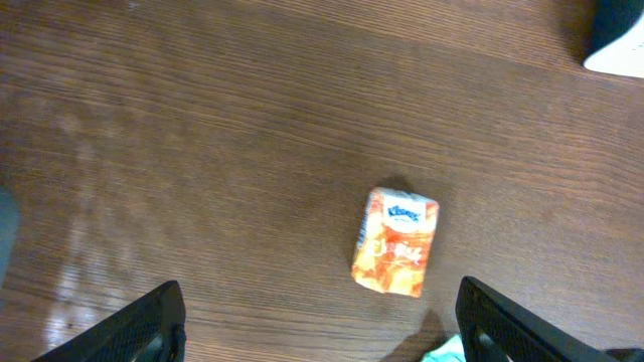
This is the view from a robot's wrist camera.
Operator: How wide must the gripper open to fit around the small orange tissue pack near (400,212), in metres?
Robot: 0.052 m
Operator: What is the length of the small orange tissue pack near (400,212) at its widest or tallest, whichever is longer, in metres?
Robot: 0.078 m
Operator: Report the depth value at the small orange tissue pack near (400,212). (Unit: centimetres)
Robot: 24.9 cm
